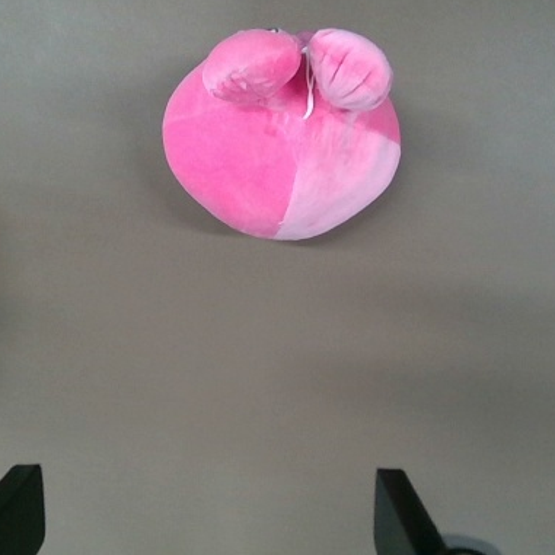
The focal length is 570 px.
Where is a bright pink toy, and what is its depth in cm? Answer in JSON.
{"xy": [283, 136], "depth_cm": 37.1}
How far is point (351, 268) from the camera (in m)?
0.537
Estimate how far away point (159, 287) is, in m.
0.549
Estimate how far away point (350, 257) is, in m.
0.535
